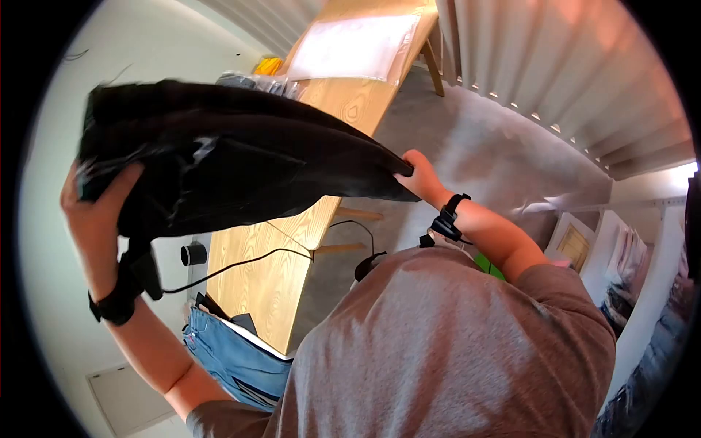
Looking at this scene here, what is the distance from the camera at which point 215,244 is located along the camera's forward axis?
0.93 m

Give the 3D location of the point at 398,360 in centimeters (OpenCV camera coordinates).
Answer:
(3.2, 11.5, 16.9)

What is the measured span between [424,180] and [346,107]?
16.45 inches

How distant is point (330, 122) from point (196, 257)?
254.9 cm

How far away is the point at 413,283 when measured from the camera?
0.764ft

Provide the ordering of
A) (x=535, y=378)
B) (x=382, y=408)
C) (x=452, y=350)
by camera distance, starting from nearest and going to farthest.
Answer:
1. (x=535, y=378)
2. (x=382, y=408)
3. (x=452, y=350)

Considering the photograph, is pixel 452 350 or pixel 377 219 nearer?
pixel 452 350

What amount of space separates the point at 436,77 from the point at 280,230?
118.2 centimetres

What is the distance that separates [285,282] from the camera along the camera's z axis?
2.556 ft

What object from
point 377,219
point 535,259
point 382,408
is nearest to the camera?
point 382,408

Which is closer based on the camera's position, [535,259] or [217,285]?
[535,259]

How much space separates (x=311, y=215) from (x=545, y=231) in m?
1.19

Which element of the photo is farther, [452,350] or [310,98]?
[310,98]

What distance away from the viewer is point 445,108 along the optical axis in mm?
1203

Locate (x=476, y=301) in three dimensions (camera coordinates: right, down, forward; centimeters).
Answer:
(10.6, 6.9, 18.3)

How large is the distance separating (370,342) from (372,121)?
0.63 metres

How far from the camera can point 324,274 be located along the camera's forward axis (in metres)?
1.52

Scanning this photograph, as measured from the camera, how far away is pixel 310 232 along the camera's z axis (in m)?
0.73

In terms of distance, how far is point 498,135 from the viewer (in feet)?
3.75

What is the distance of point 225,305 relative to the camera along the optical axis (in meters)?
0.92

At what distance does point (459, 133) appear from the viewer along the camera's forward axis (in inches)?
47.65

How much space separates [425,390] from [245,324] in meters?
0.99

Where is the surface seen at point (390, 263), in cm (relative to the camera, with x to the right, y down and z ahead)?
(4.6, 5.9, 36.3)
